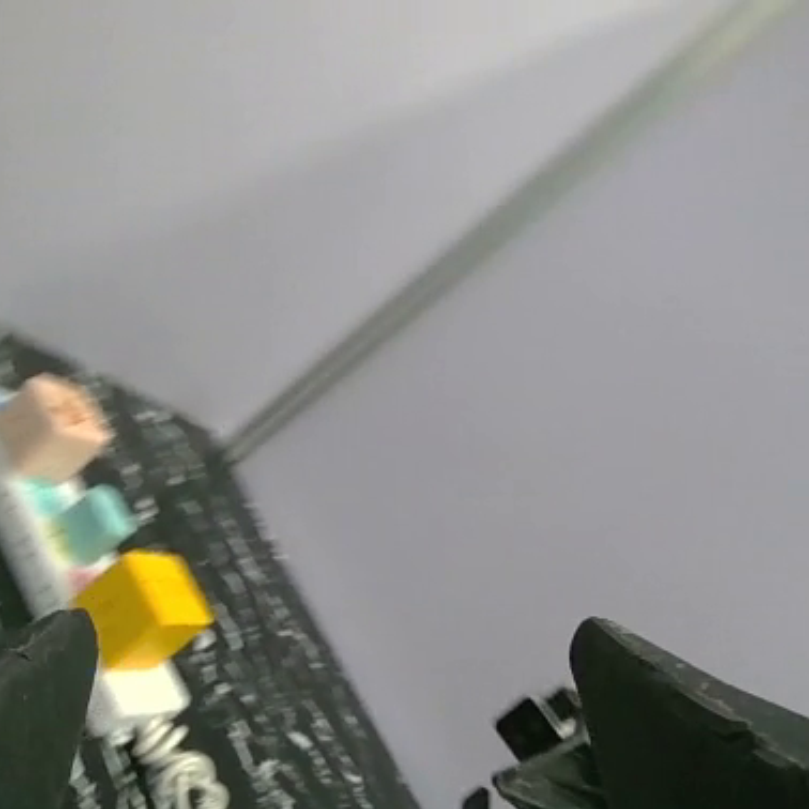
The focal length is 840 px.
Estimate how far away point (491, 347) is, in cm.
100.4
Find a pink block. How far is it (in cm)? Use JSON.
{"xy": [54, 429], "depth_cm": 59.9}
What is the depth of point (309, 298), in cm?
101.2
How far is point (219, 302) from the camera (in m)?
0.946
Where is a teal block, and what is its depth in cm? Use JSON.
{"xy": [97, 523], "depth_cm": 61.0}
